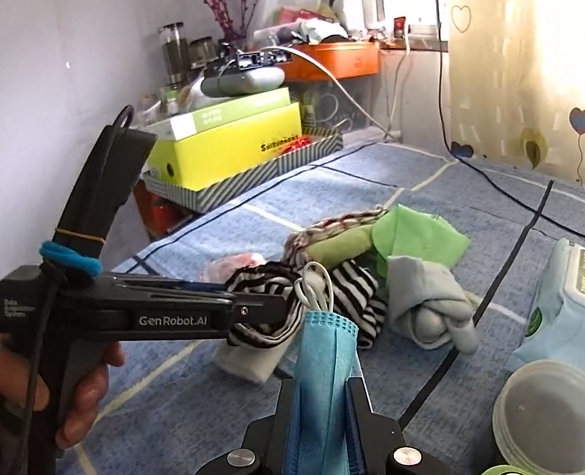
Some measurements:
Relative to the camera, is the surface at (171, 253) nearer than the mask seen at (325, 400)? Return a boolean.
false

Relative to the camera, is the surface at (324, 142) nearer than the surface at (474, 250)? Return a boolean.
false

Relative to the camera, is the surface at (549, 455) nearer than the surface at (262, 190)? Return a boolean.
true

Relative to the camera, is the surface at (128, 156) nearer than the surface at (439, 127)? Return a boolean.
true

